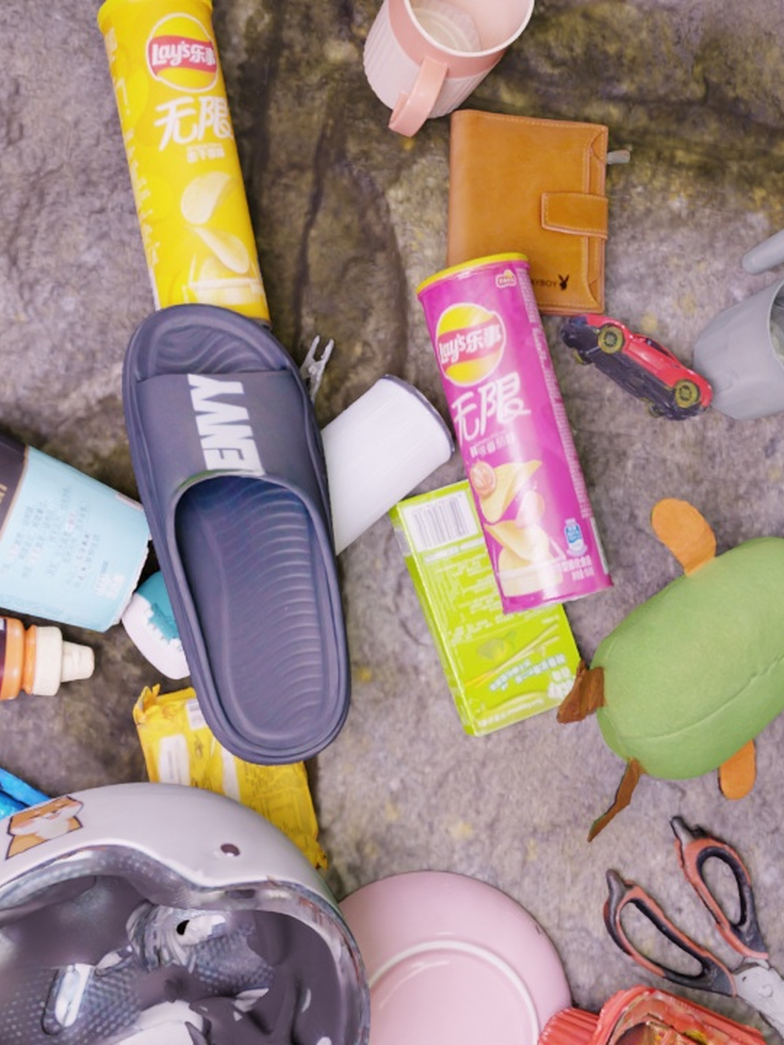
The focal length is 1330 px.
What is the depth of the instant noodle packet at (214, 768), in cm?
80.3
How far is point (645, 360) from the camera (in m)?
0.86
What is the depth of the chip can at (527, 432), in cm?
81.3
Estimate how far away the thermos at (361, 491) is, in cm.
80.9
